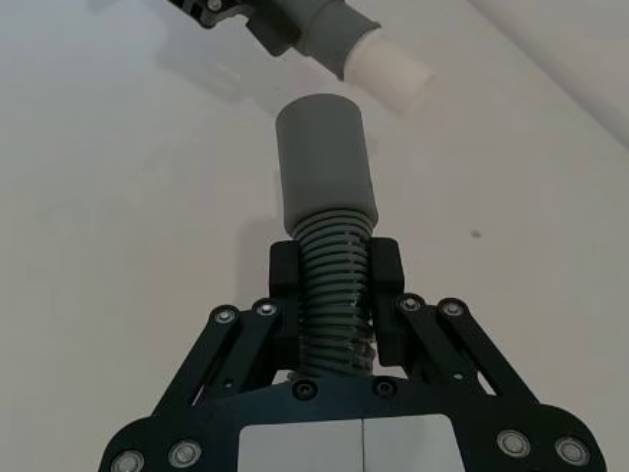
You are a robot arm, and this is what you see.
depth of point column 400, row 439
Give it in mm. ~107 mm
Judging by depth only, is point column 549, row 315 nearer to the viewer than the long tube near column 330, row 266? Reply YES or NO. NO
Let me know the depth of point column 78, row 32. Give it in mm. ~326 mm
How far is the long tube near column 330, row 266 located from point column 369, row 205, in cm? ~2.2 cm
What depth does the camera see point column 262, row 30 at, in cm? ~19.9 cm
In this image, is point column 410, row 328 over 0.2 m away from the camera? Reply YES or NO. NO
